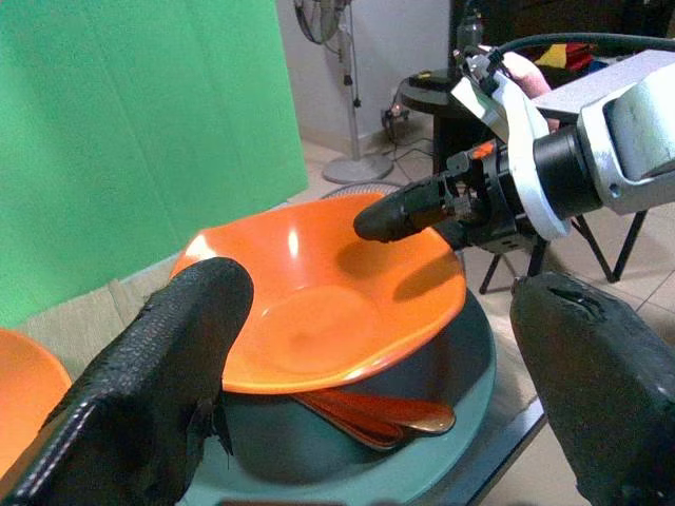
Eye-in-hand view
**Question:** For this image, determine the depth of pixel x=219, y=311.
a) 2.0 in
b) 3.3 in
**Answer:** b

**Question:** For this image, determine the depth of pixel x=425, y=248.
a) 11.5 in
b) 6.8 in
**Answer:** a

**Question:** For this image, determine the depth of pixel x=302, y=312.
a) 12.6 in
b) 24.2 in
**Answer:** a

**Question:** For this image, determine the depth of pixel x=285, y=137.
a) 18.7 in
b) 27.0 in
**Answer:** a

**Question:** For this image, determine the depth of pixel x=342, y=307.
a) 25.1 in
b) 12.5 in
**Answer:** b

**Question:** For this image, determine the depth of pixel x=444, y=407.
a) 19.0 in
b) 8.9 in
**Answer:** b

